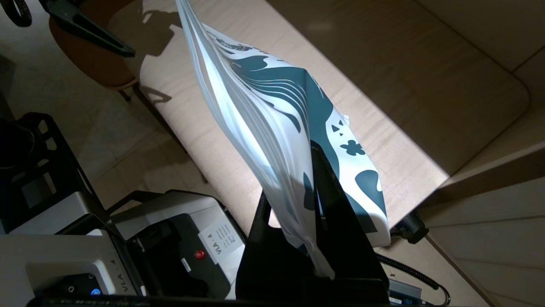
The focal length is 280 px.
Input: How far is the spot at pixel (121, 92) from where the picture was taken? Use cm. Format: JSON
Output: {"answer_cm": 128.2}
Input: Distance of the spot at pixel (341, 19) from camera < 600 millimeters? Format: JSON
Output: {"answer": true}
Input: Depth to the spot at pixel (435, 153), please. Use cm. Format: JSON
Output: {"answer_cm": 30.8}
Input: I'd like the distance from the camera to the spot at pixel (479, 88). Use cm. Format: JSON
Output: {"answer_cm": 32.6}
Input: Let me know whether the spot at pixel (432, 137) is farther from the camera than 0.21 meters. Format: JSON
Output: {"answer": true}
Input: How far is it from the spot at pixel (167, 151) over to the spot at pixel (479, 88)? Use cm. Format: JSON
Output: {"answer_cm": 112.7}
